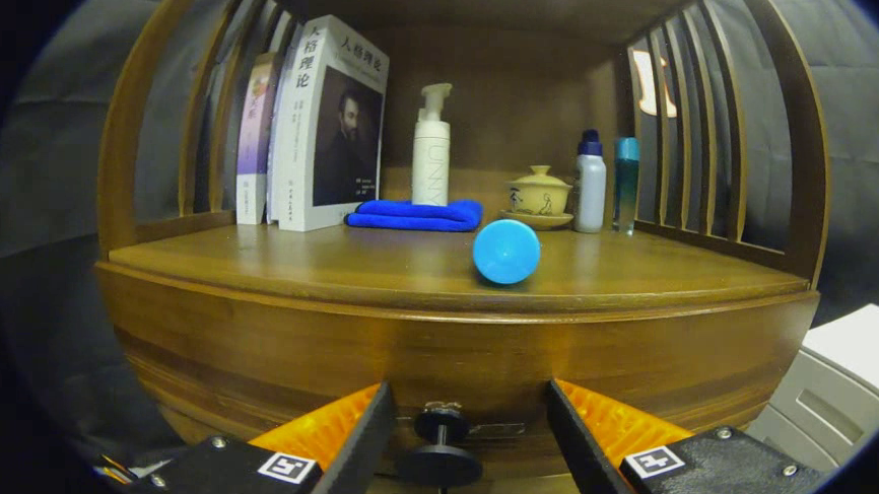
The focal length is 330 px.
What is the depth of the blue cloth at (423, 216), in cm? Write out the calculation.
Physical span ~ 14.1 cm
Edges: (347, 216), (481, 216)
Span in the image = 481 - 347 = 134 px
Depth = focal length * physical span / span in the image = 330 * 14.1 / 134 = 34.7 cm
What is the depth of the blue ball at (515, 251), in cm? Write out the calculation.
Physical span ~ 3.1 cm
Edges: (472, 251), (540, 251)
Span in the image = 540 - 472 = 68 px
Depth = focal length * physical span / span in the image = 330 * 3.1 / 68 = 15.0 cm
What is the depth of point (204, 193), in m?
0.269
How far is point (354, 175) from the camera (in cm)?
37.3
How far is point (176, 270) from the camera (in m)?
0.141
